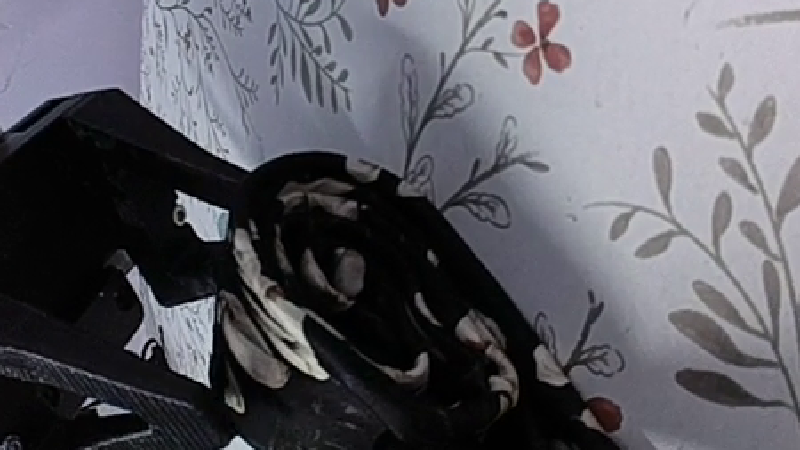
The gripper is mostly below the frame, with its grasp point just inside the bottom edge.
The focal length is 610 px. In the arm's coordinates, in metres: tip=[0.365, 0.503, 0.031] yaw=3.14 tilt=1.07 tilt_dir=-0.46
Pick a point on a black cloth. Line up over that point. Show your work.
Black cloth: at (377, 367)
Where the gripper would land: (426, 446)
Gap right in the picture ≈ 0.003 m
Gap up in the picture ≈ 0.018 m
Picture right, in the arm's axes = (cos(yaw), sin(yaw)) = (cos(3.14), sin(3.14)) = (-1.000, 0.002)
Picture up, in the arm's axes = (-sin(yaw), cos(yaw)) = (-0.002, -1.000)
Move = gap right * picture right + gap up * picture up = 0.003 * (-1.000, 0.002) + 0.018 * (-0.002, -1.000) = (-0.003, -0.018) m
Goal = tip + move = (0.365, 0.503) + (-0.003, -0.018) = (0.362, 0.485) m
Length of the move = sqrt((-0.003)^2 + (-0.018)^2) = 0.018 m
Lined up before moving (within 0.02 m)? 0.018 < 0.02, so yes
